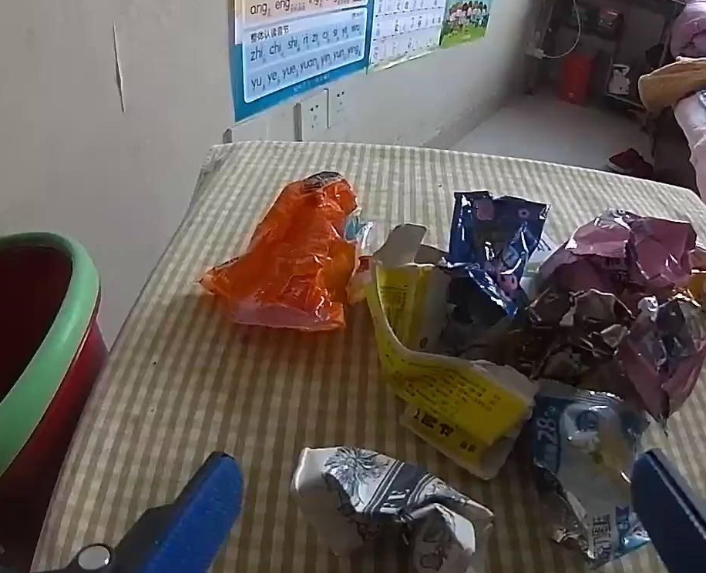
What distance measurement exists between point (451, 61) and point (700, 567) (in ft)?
4.872

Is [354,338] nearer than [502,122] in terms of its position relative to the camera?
Yes

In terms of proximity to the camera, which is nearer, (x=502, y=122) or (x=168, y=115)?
(x=168, y=115)

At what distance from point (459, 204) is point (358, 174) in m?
0.174

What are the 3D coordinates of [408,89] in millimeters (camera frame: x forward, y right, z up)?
(1165, 130, 518)

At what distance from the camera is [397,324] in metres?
0.218

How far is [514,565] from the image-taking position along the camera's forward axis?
17.3cm

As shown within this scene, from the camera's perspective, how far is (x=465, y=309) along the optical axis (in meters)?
0.234

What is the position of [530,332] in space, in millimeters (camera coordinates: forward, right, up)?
(206, 81, -21)

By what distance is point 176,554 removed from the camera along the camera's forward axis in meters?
0.074

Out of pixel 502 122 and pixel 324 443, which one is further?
pixel 502 122

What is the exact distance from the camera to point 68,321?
9.53 inches

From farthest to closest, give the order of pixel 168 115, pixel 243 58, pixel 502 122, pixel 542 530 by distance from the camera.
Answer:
pixel 502 122, pixel 243 58, pixel 168 115, pixel 542 530

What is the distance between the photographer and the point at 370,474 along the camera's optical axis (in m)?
0.173

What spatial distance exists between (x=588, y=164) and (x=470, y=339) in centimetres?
162.4

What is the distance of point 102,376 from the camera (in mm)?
256

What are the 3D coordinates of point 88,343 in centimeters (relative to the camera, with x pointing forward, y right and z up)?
(25.6, -16.3, -3.1)

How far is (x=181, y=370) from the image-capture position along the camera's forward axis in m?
0.261

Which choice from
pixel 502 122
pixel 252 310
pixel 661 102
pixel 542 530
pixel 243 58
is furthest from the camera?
pixel 502 122

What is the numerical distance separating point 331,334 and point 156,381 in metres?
0.108

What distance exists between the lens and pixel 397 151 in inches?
18.90

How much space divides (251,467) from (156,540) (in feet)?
0.492

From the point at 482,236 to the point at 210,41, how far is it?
0.521 meters
